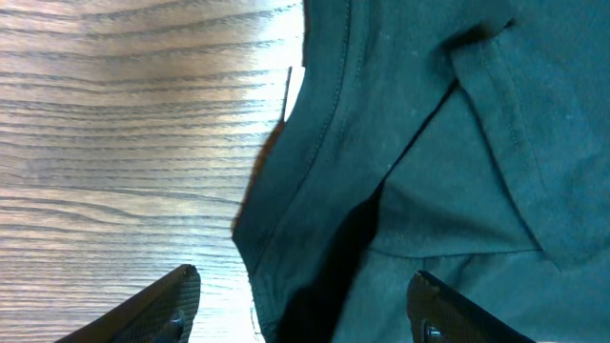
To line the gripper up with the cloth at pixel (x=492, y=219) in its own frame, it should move 0.110 m to the right and 0.032 m down.
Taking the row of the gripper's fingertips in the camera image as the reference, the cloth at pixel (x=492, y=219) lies above it.
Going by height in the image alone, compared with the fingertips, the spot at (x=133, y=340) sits lower.
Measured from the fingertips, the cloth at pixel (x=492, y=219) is 0.139 m away.
